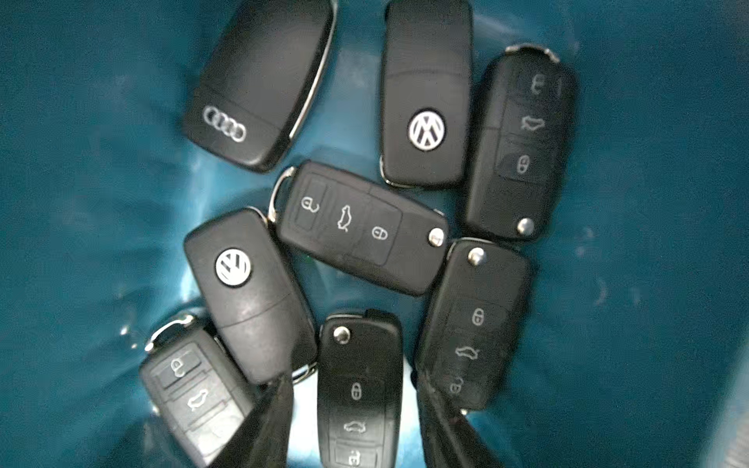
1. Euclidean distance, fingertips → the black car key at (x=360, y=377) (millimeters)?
~4 millimeters
